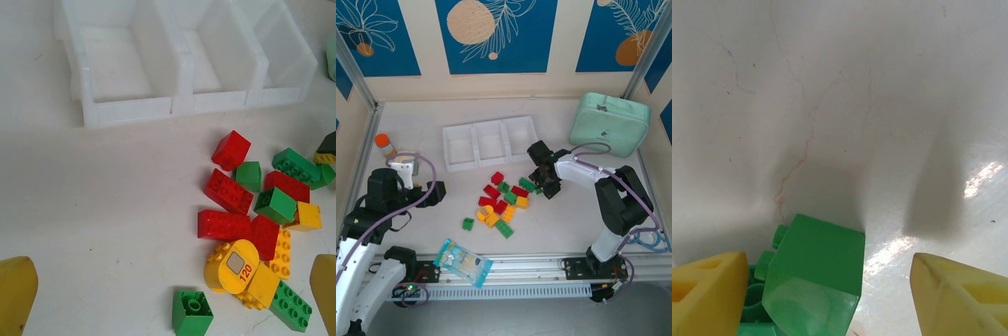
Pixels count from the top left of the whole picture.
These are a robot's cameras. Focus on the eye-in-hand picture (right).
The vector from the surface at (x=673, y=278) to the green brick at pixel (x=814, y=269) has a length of 39 millimeters.
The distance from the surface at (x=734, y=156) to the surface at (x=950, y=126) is 77 millimeters.
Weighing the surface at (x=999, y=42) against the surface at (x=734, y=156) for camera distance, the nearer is the surface at (x=999, y=42).
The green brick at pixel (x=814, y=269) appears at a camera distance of 83 millimeters.
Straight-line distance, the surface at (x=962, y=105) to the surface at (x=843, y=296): 68 millimeters.
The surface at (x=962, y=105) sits 87 millimeters from the camera.
